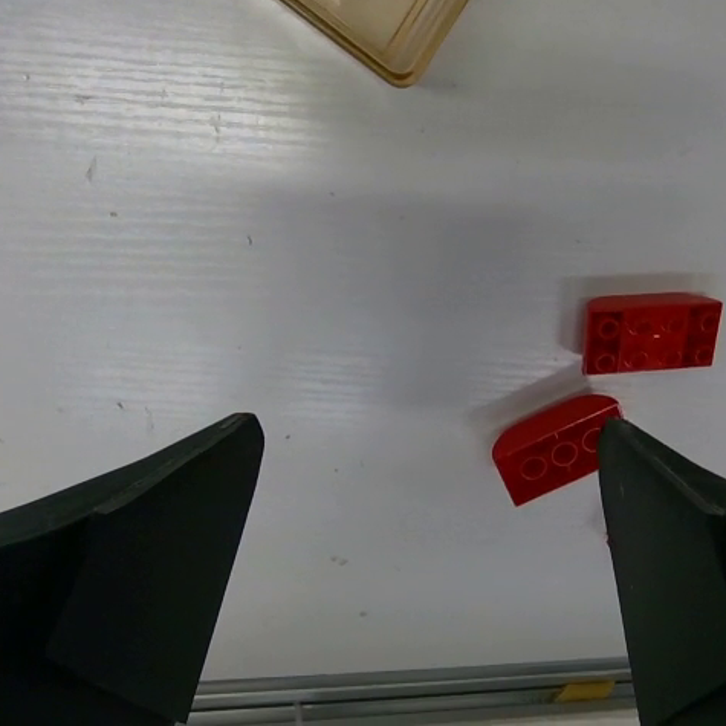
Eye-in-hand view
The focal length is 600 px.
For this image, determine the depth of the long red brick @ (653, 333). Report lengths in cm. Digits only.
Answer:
26.9
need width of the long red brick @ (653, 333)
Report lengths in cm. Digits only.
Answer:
3.5
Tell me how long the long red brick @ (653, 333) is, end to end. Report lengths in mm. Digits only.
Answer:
61
